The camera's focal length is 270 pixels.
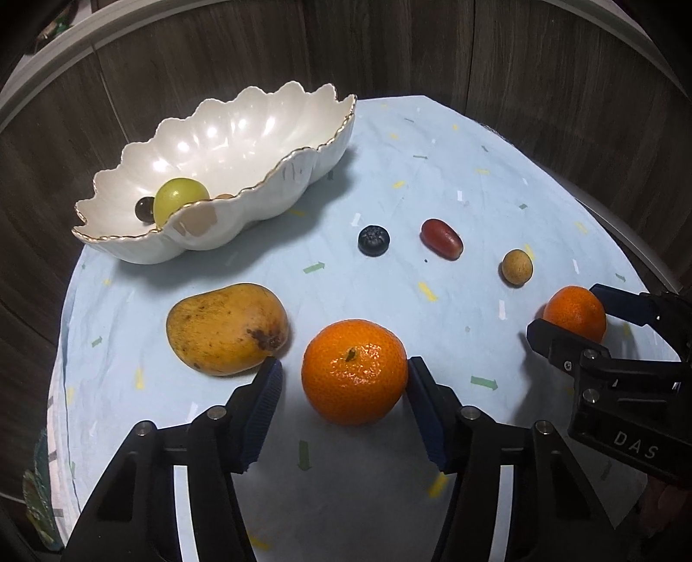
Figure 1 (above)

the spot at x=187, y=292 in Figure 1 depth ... 16.5 centimeters.
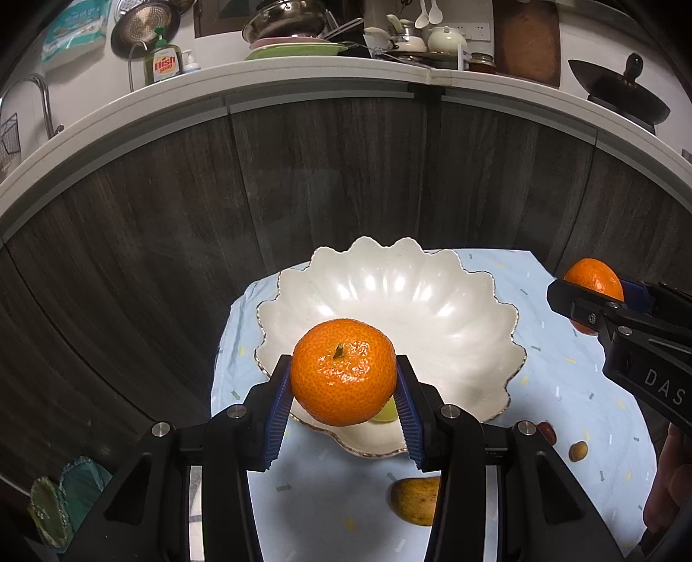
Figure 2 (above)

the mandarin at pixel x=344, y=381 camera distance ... 9.1 centimeters.
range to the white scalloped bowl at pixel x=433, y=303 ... 34.5 centimeters.
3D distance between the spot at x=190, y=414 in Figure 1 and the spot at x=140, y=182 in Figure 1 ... 26.9 centimeters.
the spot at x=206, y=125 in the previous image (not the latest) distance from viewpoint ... 26.0 centimeters.
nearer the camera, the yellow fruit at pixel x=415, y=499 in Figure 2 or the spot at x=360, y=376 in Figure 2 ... The spot at x=360, y=376 in Figure 2.
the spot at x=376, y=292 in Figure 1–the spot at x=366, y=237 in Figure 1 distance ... 3.8 centimeters.
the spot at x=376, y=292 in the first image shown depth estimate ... 15.7 centimeters.
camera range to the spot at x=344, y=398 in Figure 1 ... 9.6 centimeters.
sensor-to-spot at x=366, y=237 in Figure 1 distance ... 16.9 centimeters.
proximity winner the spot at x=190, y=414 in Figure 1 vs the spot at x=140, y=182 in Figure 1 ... The spot at x=190, y=414 in Figure 1.
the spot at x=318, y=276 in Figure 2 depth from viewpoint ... 34.0 centimeters.
